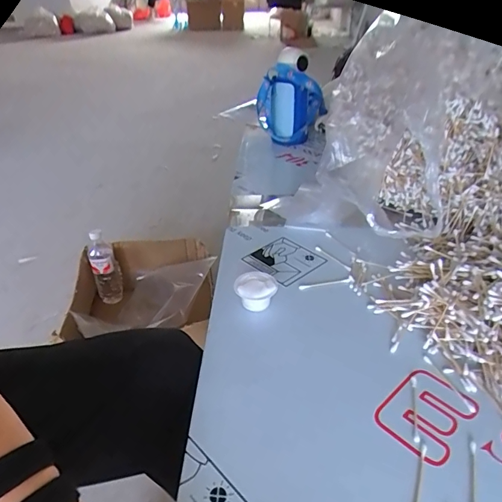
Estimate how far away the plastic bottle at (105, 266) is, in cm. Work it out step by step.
Opposite edges: (93, 229), (116, 303)
Actual span ≈ 22.3 cm
Span in pixels = √((116 - 93)² + (303 - 229)²) = 77 px
Focal length ≈ 410 px
Distance = focal length × actual span / span in pixels = 410 × 22.3 / 77 = 118.7 cm
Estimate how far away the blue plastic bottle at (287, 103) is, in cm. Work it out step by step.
Opposite edges: (288, 64), (288, 145)
Actual span ≈ 20.3 cm
Span in pixels = 145 - 64 = 81 px
Distance = focal length × actual span / span in pixels = 410 × 20.3 / 81 = 102.8 cm
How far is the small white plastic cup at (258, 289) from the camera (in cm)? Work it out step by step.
Opposite edges: (233, 288), (277, 288)
Actual span ≈ 5.7 cm
Span in pixels = 277 - 233 = 44 px
Distance = focal length × actual span / span in pixels = 410 × 5.7 / 44 = 53.1 cm
